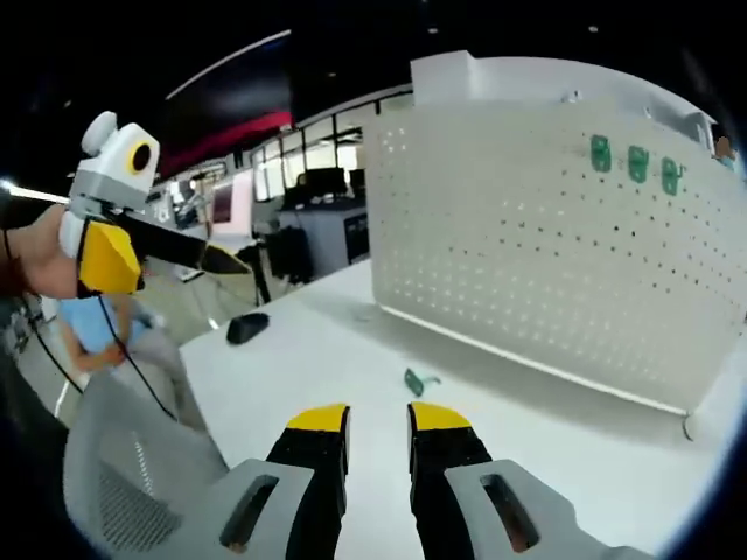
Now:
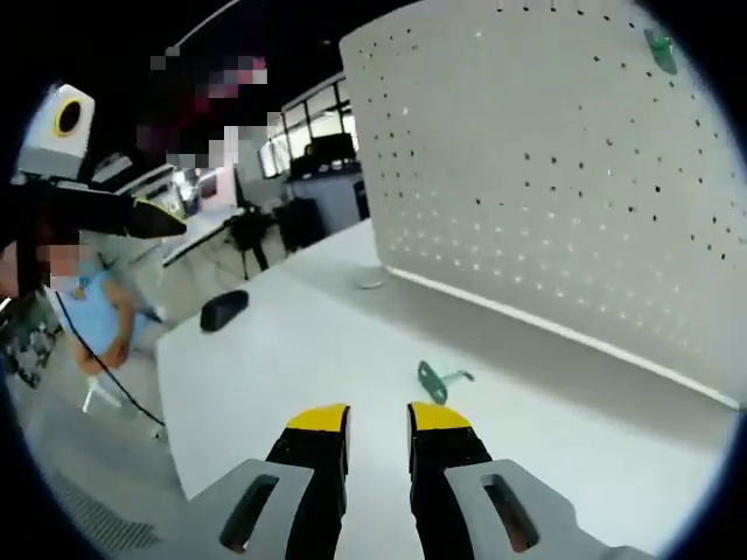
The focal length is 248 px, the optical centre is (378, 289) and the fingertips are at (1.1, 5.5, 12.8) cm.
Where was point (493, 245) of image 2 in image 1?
[471, 293]
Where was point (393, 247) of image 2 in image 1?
[387, 289]
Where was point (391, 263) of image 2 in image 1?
[384, 302]
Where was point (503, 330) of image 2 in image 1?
[476, 359]
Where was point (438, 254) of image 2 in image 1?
[422, 298]
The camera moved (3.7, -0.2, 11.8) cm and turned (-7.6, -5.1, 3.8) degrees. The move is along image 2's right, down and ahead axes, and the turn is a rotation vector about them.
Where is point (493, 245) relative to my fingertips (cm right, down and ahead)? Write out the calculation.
Same point in image 1: (471, 293)
Lens distortion: too large to triangulate
Depth: about 23.8 cm
Right of the camera: about 12.1 cm
Down from the camera: about -4.6 cm
Offset = (right, down, depth) - fingertips = (12.1, -4.6, 23.8) - (1.1, 5.5, 12.8) = (11.0, -10.1, 11.0) cm
Between the fingers? no
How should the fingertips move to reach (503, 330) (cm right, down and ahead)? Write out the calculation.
Same point in image 1: (476, 359)
Lens distortion: too large to triangulate
Depth: about 24.2 cm
Right of the camera: about 13.6 cm
Down from the camera: about 4.5 cm
Offset = (right, down, depth) - fingertips = (13.6, 4.5, 24.2) - (1.1, 5.5, 12.8) = (12.5, -1.0, 11.4) cm
Between the fingers? no
